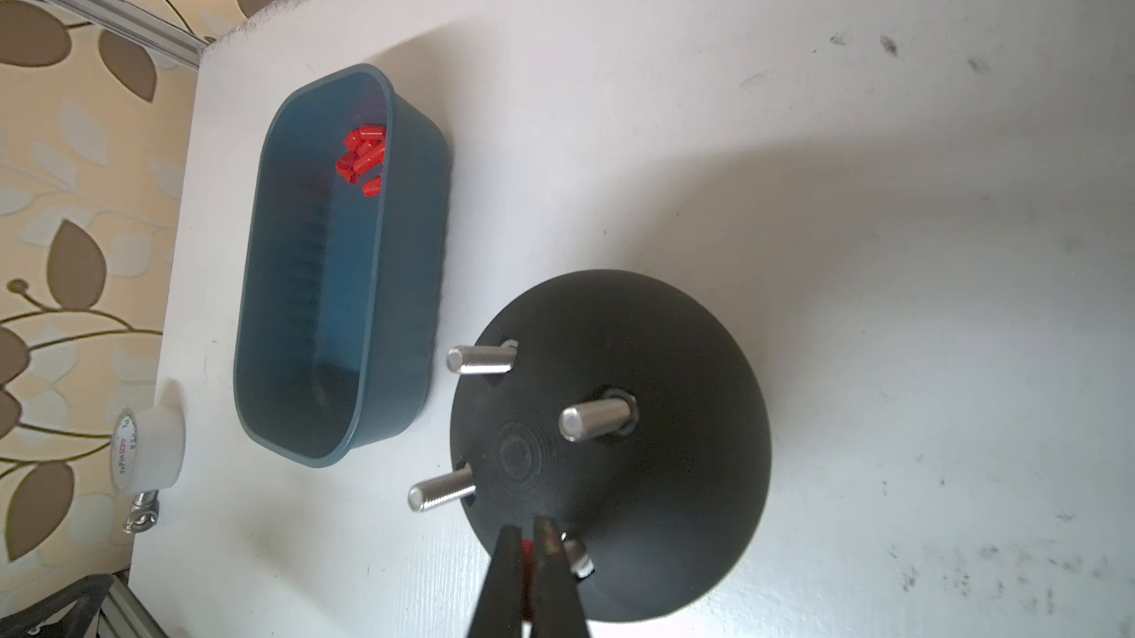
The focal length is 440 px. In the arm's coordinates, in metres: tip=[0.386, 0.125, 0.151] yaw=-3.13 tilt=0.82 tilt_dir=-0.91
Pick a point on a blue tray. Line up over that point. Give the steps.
Blue tray: at (346, 253)
Where the gripper would land: (579, 518)
Offset right in the image ≈ -0.276 m
Offset up in the image ≈ 0.133 m
Image right, in the arm's axes = (cos(yaw), sin(yaw)) = (cos(-3.13), sin(-3.13)) = (-1.000, -0.012)
Image up, in the arm's axes = (-sin(yaw), cos(yaw)) = (0.012, -1.000)
Move = offset right × image right + offset up × image up = -0.276 × (-1.000, -0.012) + 0.133 × (0.012, -1.000) = (0.278, -0.130) m
Target = tip + move = (0.386, 0.125) + (0.278, -0.130) = (0.664, -0.005) m
Distance to move = √(0.278² + (-0.130)²) = 0.307 m
Lined up before moving (within 0.02 m)? 0.307 ≥ 0.02, so no
